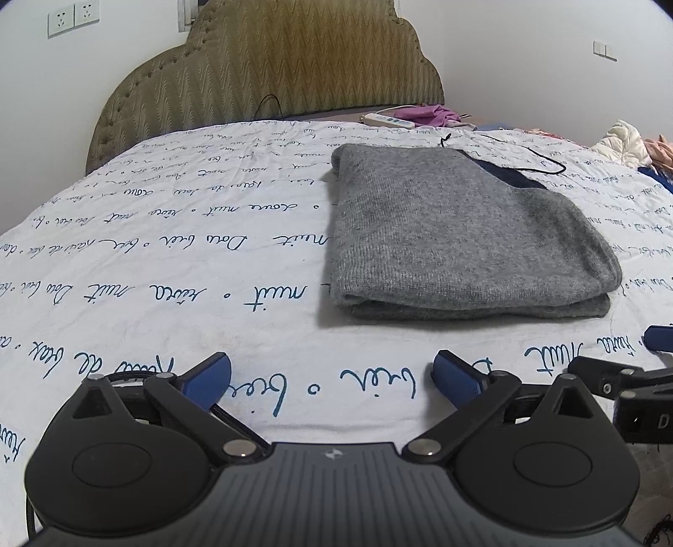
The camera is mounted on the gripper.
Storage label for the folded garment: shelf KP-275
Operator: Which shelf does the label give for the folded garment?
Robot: The label gives shelf KP-275.
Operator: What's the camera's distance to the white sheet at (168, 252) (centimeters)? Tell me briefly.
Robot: I'd estimate 22.8 centimeters.
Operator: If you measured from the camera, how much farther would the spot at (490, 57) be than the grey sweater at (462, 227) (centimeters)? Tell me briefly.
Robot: Just about 132.8 centimeters.
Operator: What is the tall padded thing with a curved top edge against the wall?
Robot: It is the headboard of the bed.
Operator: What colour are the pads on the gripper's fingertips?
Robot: Dark blue
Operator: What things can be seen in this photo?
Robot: Bed, headboard, sheet, folded clothing, wall sockets, gripper
